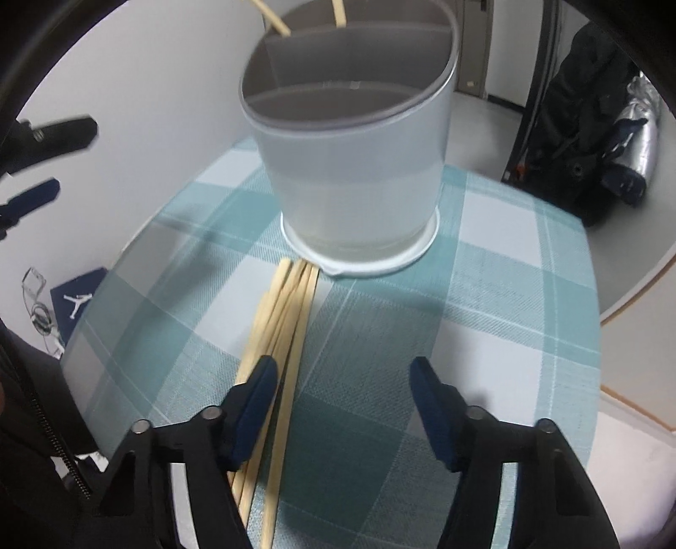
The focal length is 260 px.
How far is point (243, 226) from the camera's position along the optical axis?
0.204m

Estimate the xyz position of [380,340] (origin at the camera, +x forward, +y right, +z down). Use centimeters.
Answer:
(14.6, 2.0, 2.7)

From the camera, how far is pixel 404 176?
0.351 ft

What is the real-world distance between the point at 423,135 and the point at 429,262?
97mm

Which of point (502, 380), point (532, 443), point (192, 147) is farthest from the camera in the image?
point (192, 147)

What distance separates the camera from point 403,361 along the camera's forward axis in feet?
0.457

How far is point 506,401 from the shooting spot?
0.120 meters

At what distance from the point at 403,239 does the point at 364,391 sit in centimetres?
8.9

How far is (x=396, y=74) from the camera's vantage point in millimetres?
101

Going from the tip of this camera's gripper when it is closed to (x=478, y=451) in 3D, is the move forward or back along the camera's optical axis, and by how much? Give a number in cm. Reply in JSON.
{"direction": "back", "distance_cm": 7.2}

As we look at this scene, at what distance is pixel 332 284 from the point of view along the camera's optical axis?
0.550 feet

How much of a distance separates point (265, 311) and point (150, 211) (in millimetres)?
325

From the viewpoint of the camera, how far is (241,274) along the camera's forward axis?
7.00 inches

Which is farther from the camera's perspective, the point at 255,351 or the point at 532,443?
the point at 255,351

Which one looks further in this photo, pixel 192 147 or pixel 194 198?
pixel 192 147

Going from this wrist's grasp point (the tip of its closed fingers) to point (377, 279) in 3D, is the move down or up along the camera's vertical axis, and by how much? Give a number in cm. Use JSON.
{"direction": "up", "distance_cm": 4.5}

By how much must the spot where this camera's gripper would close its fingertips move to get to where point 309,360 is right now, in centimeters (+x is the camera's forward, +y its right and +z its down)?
(1.3, -2.1, 0.1)

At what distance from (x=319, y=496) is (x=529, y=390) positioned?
0.440 ft

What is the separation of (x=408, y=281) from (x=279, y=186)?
0.324 feet

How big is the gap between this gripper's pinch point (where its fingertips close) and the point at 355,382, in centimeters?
1.4

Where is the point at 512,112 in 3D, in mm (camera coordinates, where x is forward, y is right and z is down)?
(1423, 1383, -1491)

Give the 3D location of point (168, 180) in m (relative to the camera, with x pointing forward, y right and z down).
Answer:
(0.318, -0.284, -0.182)

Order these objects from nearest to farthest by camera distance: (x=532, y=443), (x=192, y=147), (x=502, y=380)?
(x=532, y=443), (x=502, y=380), (x=192, y=147)

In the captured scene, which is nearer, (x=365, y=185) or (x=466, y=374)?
(x=365, y=185)

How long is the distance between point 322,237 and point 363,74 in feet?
0.333

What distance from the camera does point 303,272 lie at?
17.4 centimetres

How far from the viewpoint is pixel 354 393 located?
0.131 meters
